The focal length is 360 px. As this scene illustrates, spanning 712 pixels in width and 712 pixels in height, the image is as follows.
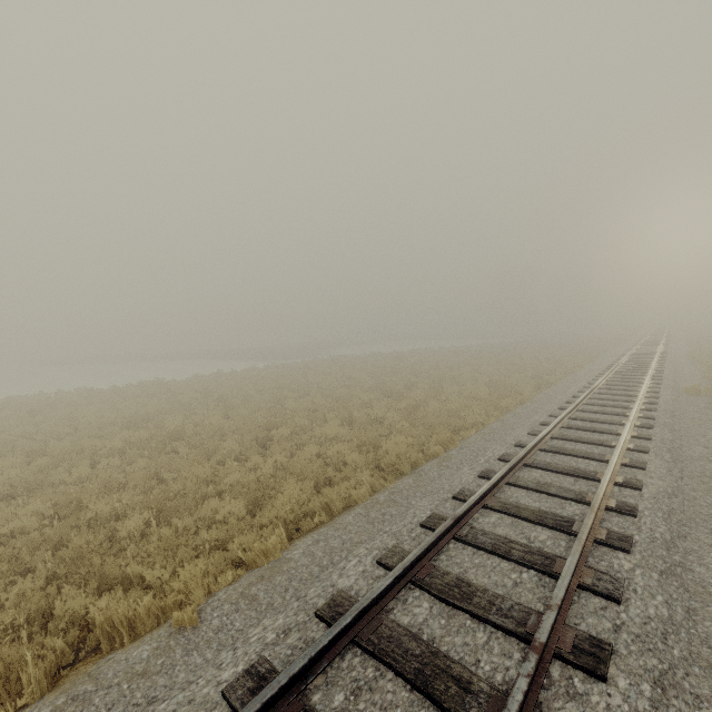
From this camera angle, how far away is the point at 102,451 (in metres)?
10.7

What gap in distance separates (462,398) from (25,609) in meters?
13.7

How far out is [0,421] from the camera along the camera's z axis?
1519 cm

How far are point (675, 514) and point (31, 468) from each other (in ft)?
44.2

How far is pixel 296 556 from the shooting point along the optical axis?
16.9ft

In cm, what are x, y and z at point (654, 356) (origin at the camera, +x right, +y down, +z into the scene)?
(2031, 4, 2420)

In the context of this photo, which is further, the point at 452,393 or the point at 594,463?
the point at 452,393

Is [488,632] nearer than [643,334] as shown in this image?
Yes

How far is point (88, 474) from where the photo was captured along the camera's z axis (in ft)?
29.3

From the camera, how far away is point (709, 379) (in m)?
17.0

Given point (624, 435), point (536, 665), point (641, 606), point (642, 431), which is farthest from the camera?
point (642, 431)

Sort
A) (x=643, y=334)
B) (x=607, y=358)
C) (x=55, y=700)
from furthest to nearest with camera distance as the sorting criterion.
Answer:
1. (x=643, y=334)
2. (x=607, y=358)
3. (x=55, y=700)

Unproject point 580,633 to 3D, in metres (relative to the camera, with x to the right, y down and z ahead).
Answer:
(2.18, 2.70, 3.46)

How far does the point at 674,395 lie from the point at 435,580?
1436cm

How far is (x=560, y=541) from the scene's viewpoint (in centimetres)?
498

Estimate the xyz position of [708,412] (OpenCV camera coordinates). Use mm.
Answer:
(11359, 1812, 11484)

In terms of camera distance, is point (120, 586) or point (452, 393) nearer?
point (120, 586)

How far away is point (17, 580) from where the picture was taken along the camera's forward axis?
5305 millimetres

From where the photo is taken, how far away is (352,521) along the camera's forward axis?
6027 mm

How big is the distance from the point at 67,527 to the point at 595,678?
25.5ft
